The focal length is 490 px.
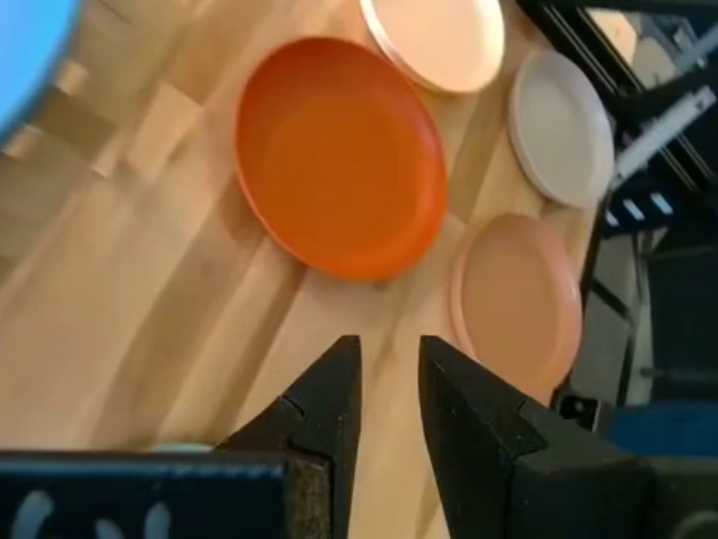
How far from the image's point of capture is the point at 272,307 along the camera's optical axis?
1.197ft

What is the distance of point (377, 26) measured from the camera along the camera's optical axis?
1.444 feet

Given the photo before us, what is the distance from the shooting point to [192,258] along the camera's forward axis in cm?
33.7

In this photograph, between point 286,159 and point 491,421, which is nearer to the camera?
point 491,421

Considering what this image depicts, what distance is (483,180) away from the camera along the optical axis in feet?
1.69

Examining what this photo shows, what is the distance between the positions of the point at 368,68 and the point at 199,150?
165 mm

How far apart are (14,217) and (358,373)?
0.405 ft

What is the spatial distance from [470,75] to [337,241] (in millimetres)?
253

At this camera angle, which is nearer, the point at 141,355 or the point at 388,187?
the point at 141,355

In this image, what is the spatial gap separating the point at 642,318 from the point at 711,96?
2016mm

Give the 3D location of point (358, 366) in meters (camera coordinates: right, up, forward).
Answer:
(0.000, -0.017, 0.088)

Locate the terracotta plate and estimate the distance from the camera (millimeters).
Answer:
(341, 157), 410 millimeters

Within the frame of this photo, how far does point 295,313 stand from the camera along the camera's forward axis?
37.5 centimetres

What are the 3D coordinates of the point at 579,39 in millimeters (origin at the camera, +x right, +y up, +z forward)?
(286, 298, 631)

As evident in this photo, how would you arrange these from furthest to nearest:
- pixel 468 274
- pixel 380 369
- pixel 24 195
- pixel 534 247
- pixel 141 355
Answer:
pixel 534 247 → pixel 468 274 → pixel 380 369 → pixel 141 355 → pixel 24 195

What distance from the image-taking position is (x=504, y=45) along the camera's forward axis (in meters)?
0.57

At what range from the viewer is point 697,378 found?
219.4 cm

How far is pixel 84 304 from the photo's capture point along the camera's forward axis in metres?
0.30
